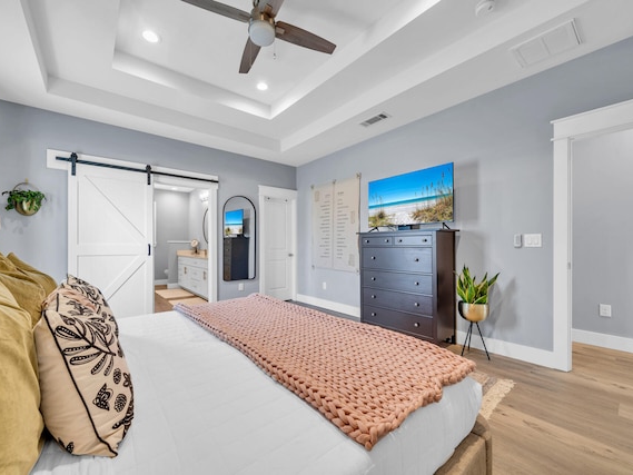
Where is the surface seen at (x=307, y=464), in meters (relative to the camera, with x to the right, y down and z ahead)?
(-0.02, 0.54, 0.69)

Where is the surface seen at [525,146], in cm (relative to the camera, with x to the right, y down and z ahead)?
(191, -83, 272)

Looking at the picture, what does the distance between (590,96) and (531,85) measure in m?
0.45

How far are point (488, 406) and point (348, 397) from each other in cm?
160

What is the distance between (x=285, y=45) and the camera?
2622 millimetres

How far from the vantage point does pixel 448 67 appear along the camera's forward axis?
2.47 m

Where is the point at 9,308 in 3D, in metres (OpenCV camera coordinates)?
(-0.73, 0.17, 0.67)

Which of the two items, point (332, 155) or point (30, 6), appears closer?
point (30, 6)

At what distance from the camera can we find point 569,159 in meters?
2.47

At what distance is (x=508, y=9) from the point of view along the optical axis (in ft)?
6.83

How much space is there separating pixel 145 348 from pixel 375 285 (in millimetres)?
2484

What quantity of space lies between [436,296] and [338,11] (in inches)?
101

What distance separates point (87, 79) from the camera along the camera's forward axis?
109 inches

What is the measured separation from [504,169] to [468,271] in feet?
3.43

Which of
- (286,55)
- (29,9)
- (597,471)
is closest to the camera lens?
(597,471)

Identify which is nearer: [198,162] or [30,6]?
[30,6]

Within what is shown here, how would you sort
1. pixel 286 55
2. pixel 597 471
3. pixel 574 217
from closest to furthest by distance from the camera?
pixel 597 471
pixel 286 55
pixel 574 217

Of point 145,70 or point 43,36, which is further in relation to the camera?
point 145,70

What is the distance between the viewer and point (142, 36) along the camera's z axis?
2.48 m

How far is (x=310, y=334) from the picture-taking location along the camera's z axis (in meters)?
1.53

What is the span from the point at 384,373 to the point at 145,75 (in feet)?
11.2

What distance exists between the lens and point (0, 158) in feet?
9.26

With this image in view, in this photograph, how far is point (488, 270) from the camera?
2.91 metres
